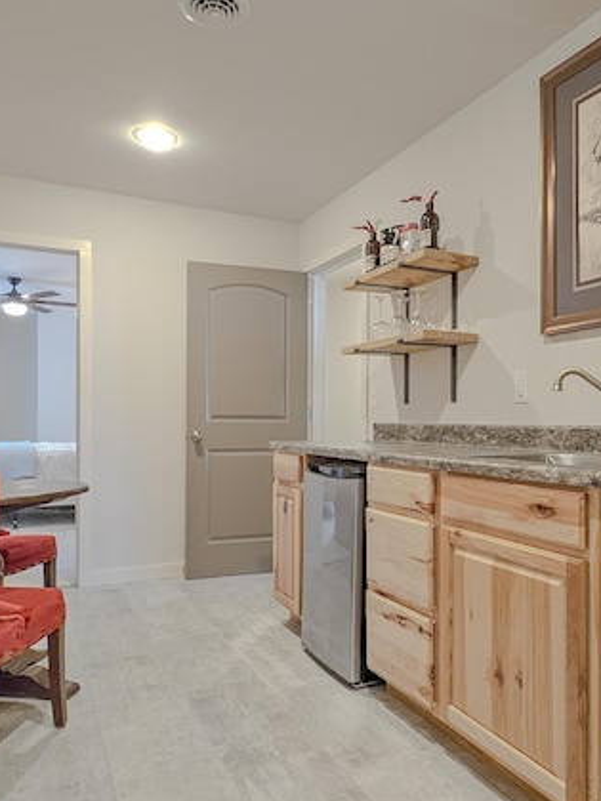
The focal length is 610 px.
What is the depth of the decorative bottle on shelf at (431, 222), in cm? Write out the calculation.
Endpoints: (433, 190), (435, 248)
Physical size ~ 25.8 cm
Size in the image = sqrt((435 - 433)**2 + (248 - 190)**2) = 58 px
Depth = focal length * physical size / size in the image = 610 * 25.8 / 58 = 271.3 cm
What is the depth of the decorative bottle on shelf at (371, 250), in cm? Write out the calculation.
Endpoints: (373, 230), (372, 270)
Physical size ~ 19.4 cm
Size in the image = sqrt((373 - 372)**2 + (270 - 230)**2) = 40 px
Depth = focal length * physical size / size in the image = 610 * 19.4 / 40 = 295.9 cm
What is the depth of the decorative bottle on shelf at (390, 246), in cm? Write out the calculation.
Endpoints: (391, 226), (389, 263)
Physical size ~ 17.5 cm
Size in the image = sqrt((391 - 389)**2 + (263 - 226)**2) = 37 px
Depth = focal length * physical size / size in the image = 610 * 17.5 / 37 = 288.5 cm
